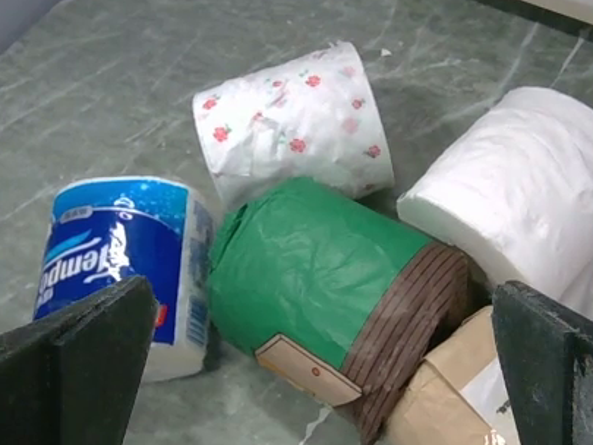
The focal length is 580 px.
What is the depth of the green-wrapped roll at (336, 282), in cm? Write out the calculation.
Physical size ≈ 10.8 cm
Opposite edges: (271, 369), (385, 217)
Apparent size = √((385 - 271)² + (369 - 217)²) = 190 px
Distance = focal length × physical size / apparent size = 580 × 10.8 / 190 = 33.0 cm
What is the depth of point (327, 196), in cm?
34.5
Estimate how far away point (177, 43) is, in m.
0.561
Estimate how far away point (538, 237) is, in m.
0.301
